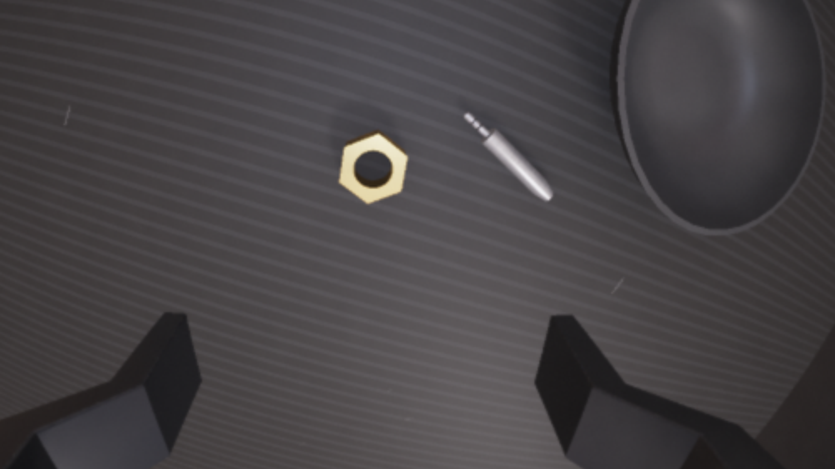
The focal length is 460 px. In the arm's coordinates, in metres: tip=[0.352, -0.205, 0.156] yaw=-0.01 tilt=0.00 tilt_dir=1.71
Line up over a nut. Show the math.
Nut: at (379, 184)
Where the gripper would land: (369, 208)
Error right in the picture ≈ 0.005 m
Error up in the picture ≈ 0.014 m
Picture right, in the arm's axes = (cos(yaw), sin(yaw)) = (cos(-0.01), sin(-0.01)) = (1.000, -0.010)
Picture up, in the arm's axes = (-sin(yaw), cos(yaw)) = (0.010, 1.000)
Move = error right · picture right + error up · picture up = 0.005 · (1.000, -0.010) + 0.014 · (0.010, 1.000) = (0.005, 0.014) m
Goal = tip + move = (0.352, -0.205) + (0.005, 0.014) = (0.357, -0.191) m
Length of the move = √(0.005² + 0.014²) = 0.015 m
Lined up to begin with (within 0.02 m)? 0.015 < 0.02, so yes
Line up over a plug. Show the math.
Plug: at (511, 159)
Where the gripper would land: (369, 208)
Error right in the picture ≈ 0.062 m
Error up in the picture ≈ 0.026 m
Picture right, in the arm's axes = (cos(yaw), sin(yaw)) = (cos(-0.01), sin(-0.01)) = (1.000, -0.010)
Picture up, in the arm's axes = (-sin(yaw), cos(yaw)) = (0.010, 1.000)
Move = error right · picture right + error up · picture up = 0.062 · (1.000, -0.010) + 0.026 · (0.010, 1.000) = (0.062, 0.025) m
Goal = tip + move = (0.352, -0.205) + (0.062, 0.025) = (0.414, -0.180) m
Length of the move = √(0.062² + 0.025²) = 0.067 m
Lined up to begin with (within 0.02 m)? 0.067 ≥ 0.02, so no
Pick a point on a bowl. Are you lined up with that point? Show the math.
Bowl: at (717, 82)
Where the gripper would land: (369, 208)
Error right in the picture ≈ 0.175 m
Error up in the picture ≈ 0.073 m
Picture right, in the arm's axes = (cos(yaw), sin(yaw)) = (cos(-0.01), sin(-0.01)) = (1.000, -0.010)
Picture up, in the arm's axes = (-sin(yaw), cos(yaw)) = (0.010, 1.000)
Move = error right · picture right + error up · picture up = 0.175 · (1.000, -0.010) + 0.073 · (0.010, 1.000) = (0.176, 0.071) m
Goal = tip + move = (0.352, -0.205) + (0.176, 0.071) = (0.528, -0.134) m
Length of the move = √(0.176² + 0.071²) = 0.190 m
Lined up (within 0.02 m)? 0.190 ≥ 0.02, so no
